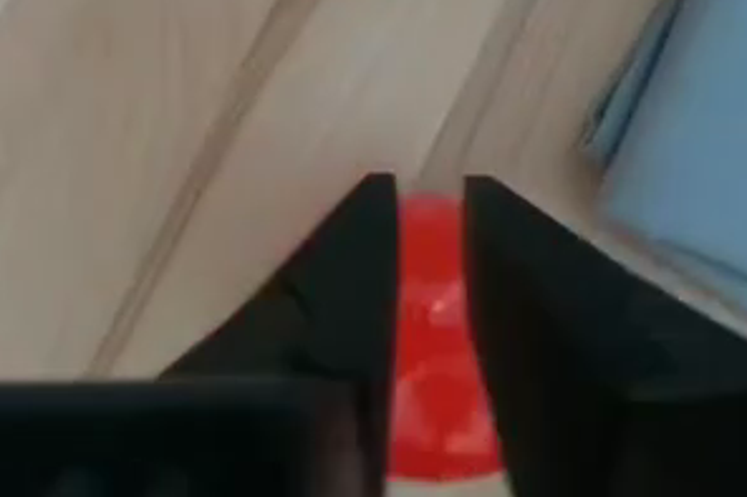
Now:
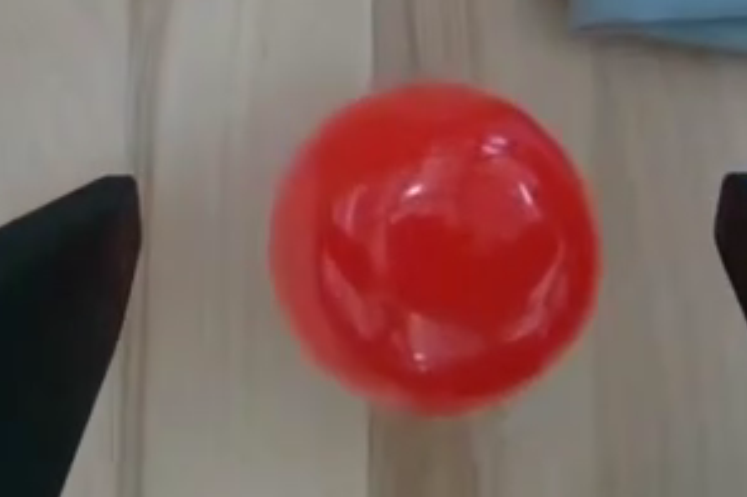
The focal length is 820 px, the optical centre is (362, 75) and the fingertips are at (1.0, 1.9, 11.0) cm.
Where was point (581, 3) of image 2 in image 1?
[610, 190]
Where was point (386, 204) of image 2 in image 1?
[420, 306]
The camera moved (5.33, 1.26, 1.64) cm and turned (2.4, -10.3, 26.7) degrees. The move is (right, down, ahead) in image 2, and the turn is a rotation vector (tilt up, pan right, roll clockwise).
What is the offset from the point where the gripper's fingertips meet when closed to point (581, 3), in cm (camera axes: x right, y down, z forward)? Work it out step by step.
In image 1: (610, 190)
Lens distortion: small
Without the rotation = (610, 190) rotated by (-2.4, 10.3, -26.7) degrees = (815, 64)
Disparity in x = 815 - 581 = 234 px
Pixels from centre = 815 - 362 = 453 px
Depth = (focal length * move right - pixels from centre * move ahead) / disparity = (820 * 5.33 - 453 * 1.64) / 234 = (4370.6 - 742.92) / 234 = 3627.68 / 234 = 15.5 cm
Right of the camera = (x - centre x) * depth / focal length = (581 - 362) * 15.5 / 820 = 4.1 cm
Down from the camera = (y - centre y) * depth / focal length = (3 - 75) * 15.5 / 820 = -1.4 cm
Offset = (right, down, depth) - fingertips = (4.1, -1.4, 15.5) - (1.0, 1.9, 11.0) = (3.1, -3.3, 4.5) cm
Is that point where the fingertips would close? no
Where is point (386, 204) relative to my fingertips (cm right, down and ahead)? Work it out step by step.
In image 1: (420, 306)
Lens distortion: small
Without the rotation = (420, 306) rotated by (-2.4, 10.3, -26.7) degrees = (681, 264)
Disparity in x = 681 - 386 = 295 px
Pixels from centre = 681 - 362 = 319 px
Depth = (focal length * move right - pixels from centre * move ahead) / disparity = (820 * 5.33 - 319 * 1.64) / 295 = (4370.6 - 523.16) / 295 = 3847.44 / 295 = 13.0 cm
Right of the camera = (x - centre x) * depth / focal length = (386 - 362) * 13.0 / 820 = 0.4 cm
Down from the camera = (y - centre y) * depth / focal length = (204 - 75) * 13.0 / 820 = 2.0 cm
Offset = (right, down, depth) - fingertips = (0.4, 2.0, 13.0) - (1.0, 1.9, 11.0) = (-0.6, 0.1, 2.0) cm
Is that point where the fingertips would close? no
